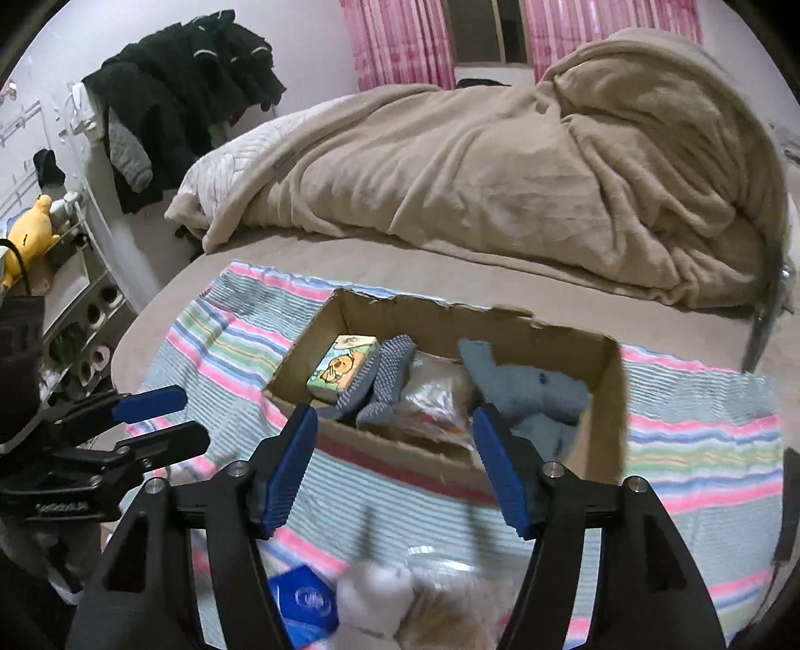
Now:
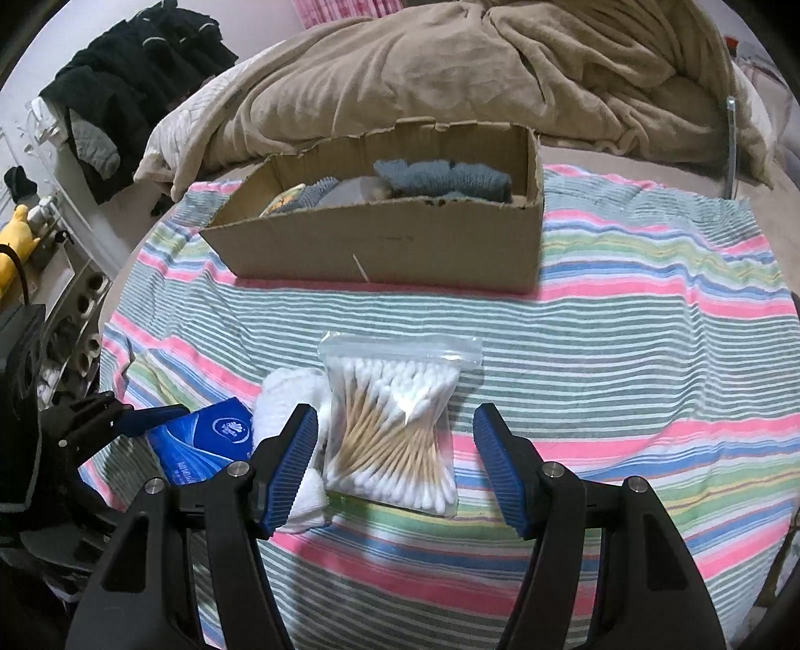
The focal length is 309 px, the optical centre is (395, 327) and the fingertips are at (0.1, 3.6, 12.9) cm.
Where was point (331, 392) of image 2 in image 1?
[413, 590]
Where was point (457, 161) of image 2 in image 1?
[546, 373]
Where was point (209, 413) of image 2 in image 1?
[289, 584]
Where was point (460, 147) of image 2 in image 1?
[547, 342]
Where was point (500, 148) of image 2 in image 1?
[584, 350]
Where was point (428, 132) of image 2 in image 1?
[522, 324]
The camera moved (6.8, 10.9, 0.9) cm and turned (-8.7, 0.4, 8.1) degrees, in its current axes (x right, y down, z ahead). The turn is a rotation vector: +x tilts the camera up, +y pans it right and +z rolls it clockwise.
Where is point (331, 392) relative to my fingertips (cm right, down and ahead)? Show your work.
Same point in image 1: (413, 590)
Lens distortion: too large to triangulate
Depth by eye ≈ 15.8 cm
Right of the camera = (x - centre x) × depth / focal length = (331 - 395) × 15.8 / 309 = -3.3 cm
Down from the camera = (y - centre y) × depth / focal length = (392 - 327) × 15.8 / 309 = 3.3 cm
Offset = (right, down, depth) - fingertips = (-3.3, 3.3, 15.8) - (0.1, 3.6, 12.9) = (-3.4, -0.3, 2.9) cm
Would closing now pinch that exact spot? no
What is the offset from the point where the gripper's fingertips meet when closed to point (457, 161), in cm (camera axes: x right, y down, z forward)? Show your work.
Same point in image 1: (546, 373)
Lens distortion: too large to triangulate
Depth by eye ≈ 22.4 cm
Right of the camera ≈ 5.1 cm
Down from the camera ≈ -13.7 cm
Offset = (right, down, depth) - fingertips = (5.1, -13.7, 22.4) - (0.1, 3.6, 12.9) = (5.0, -17.3, 9.5) cm
Would closing now pinch that exact spot? no
